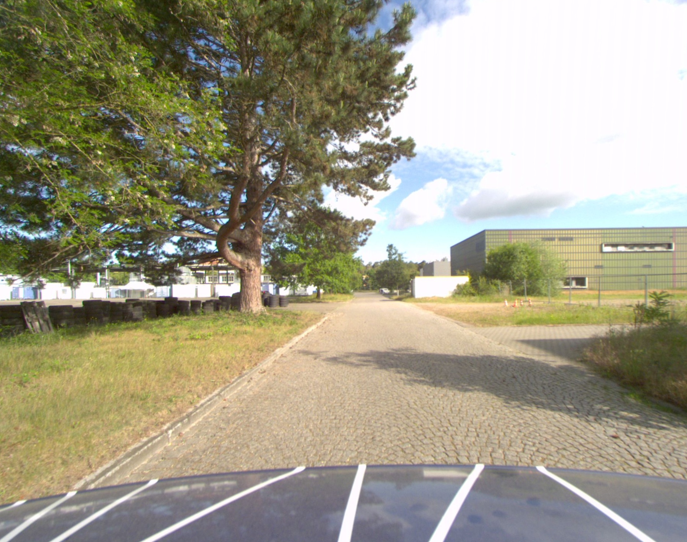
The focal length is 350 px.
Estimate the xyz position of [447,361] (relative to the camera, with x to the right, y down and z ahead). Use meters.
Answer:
(2.35, 2.02, 7.50)

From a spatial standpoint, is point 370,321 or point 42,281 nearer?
point 42,281

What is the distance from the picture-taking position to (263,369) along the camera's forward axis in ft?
23.6

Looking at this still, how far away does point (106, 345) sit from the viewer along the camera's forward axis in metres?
8.53

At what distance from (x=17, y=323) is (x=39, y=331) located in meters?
0.63

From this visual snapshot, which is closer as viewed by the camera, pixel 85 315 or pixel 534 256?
pixel 85 315

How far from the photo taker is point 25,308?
11.3m

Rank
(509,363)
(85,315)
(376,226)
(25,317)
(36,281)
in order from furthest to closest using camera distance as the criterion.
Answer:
1. (376,226)
2. (85,315)
3. (25,317)
4. (36,281)
5. (509,363)

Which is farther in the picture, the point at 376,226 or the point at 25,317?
the point at 376,226

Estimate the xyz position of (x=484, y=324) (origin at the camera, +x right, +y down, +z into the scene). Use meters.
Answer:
(6.16, 2.31, 14.59)

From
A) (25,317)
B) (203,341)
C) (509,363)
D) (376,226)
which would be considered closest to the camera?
(509,363)

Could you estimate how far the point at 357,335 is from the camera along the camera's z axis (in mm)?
11878

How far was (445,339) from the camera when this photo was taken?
10680mm

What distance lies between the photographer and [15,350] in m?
8.62

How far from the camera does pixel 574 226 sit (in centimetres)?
5200

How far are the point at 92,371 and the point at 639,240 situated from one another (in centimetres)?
6755

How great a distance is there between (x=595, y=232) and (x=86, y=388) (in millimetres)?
64064

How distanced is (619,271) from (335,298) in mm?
44768

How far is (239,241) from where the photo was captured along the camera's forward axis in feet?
51.0

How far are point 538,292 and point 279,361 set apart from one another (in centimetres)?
3721

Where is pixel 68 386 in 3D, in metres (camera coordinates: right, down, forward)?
(-4.06, 1.72, 5.33)

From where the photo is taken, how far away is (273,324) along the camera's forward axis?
43.7ft

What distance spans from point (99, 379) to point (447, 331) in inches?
411
